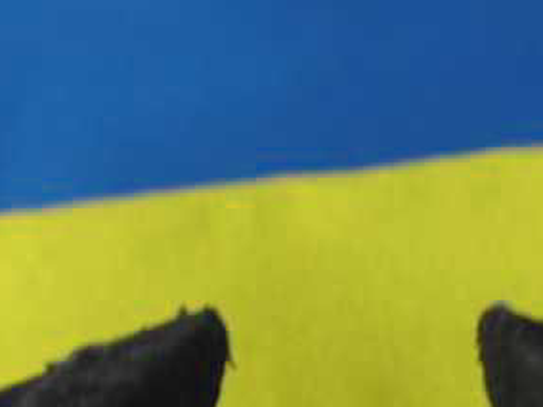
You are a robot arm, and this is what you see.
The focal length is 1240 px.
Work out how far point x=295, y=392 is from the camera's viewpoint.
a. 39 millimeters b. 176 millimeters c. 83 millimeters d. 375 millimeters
d.
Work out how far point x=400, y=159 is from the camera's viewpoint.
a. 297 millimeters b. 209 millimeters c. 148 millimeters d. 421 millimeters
d.
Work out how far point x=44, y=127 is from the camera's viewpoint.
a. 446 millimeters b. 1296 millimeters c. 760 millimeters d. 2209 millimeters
a.
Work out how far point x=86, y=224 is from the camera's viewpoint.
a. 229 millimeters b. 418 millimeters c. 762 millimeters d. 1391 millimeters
b.
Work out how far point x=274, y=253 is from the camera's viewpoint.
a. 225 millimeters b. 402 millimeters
b.
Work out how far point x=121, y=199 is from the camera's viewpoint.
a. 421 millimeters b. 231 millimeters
a.
